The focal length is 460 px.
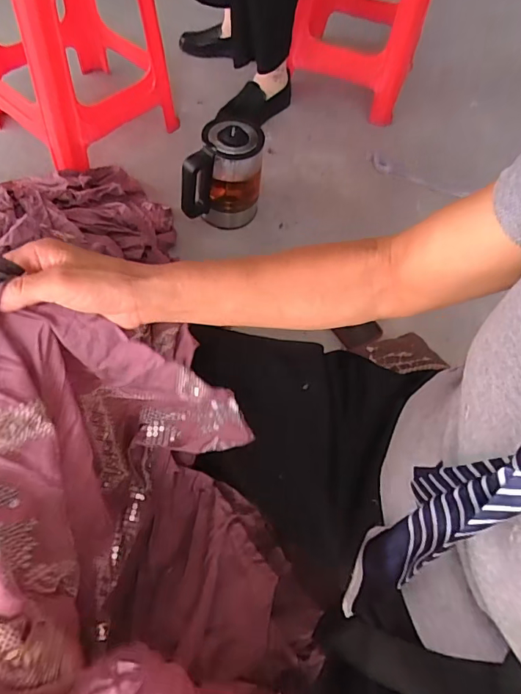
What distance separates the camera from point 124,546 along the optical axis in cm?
48.2

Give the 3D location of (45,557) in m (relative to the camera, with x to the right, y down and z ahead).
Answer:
(-0.153, 0.145, 0.338)

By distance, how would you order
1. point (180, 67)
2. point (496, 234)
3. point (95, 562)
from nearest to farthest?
point (496, 234), point (95, 562), point (180, 67)

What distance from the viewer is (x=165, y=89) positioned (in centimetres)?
96.6

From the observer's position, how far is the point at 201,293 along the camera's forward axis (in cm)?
33.2

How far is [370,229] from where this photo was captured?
3.375 ft

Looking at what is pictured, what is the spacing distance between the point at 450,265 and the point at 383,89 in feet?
3.334

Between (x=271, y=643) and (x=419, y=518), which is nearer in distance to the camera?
(x=419, y=518)

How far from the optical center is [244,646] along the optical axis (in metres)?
0.495

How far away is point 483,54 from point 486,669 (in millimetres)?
1520

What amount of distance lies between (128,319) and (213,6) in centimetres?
115.4

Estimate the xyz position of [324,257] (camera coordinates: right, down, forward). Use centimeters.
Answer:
(5.0, -7.3, 36.0)

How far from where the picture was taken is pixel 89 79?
114.7 centimetres

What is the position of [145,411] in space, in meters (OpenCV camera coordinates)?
(-0.112, 0.059, 0.450)

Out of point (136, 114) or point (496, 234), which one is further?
point (136, 114)

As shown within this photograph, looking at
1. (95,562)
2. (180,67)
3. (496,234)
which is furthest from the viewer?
(180,67)

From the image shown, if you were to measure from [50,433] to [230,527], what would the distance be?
0.950 ft

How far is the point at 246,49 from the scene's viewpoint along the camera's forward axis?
3.781ft

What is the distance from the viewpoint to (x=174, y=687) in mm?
401

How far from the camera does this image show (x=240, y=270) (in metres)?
0.343

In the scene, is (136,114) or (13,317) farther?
(136,114)

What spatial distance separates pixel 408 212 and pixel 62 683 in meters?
0.998

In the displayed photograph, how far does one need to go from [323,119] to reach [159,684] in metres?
1.162
